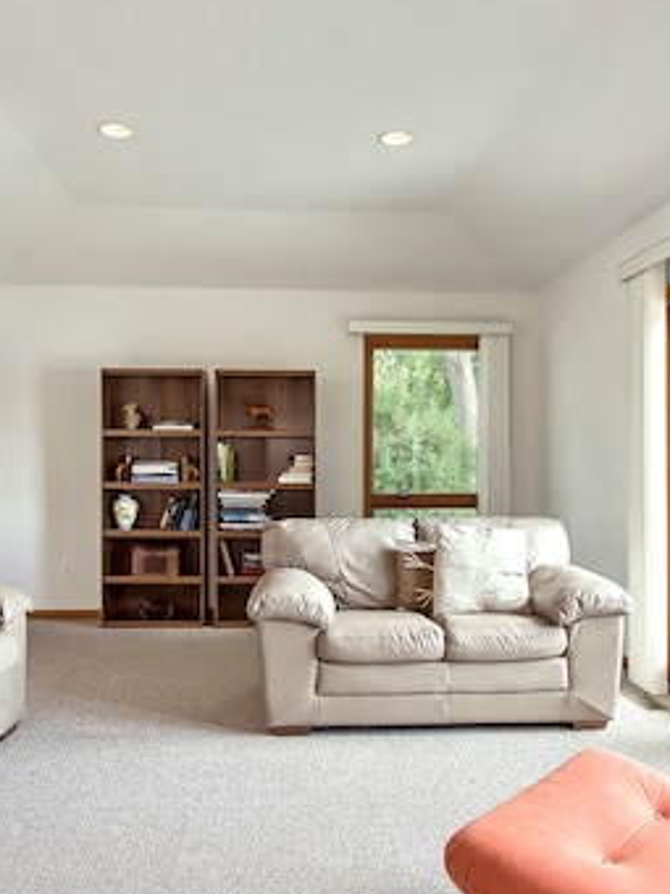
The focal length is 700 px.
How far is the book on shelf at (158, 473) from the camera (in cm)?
484.0
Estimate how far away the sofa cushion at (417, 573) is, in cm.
329.3
